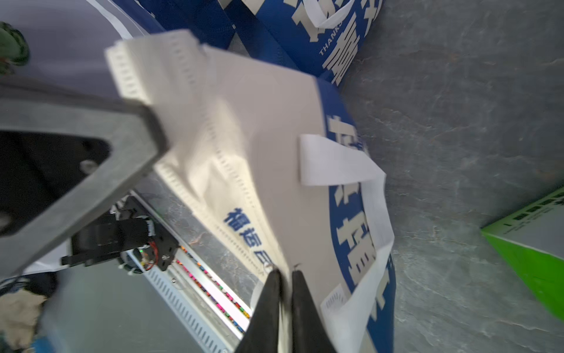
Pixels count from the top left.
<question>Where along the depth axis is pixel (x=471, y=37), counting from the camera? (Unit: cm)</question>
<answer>about 28 cm</answer>
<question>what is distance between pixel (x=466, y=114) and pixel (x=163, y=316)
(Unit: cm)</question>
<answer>about 66 cm</answer>
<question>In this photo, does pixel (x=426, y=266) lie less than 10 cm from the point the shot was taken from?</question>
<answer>no</answer>
